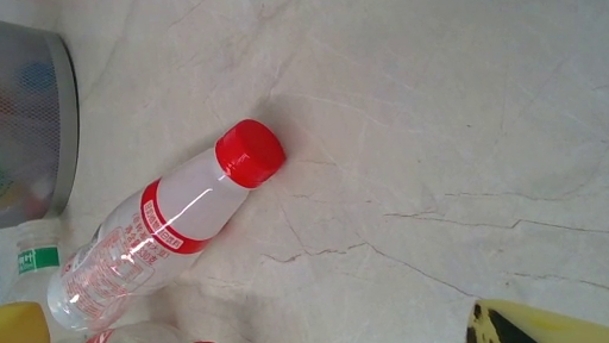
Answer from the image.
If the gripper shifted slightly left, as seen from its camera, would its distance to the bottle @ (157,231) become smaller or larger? smaller
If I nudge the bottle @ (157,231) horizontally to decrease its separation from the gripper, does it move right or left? right
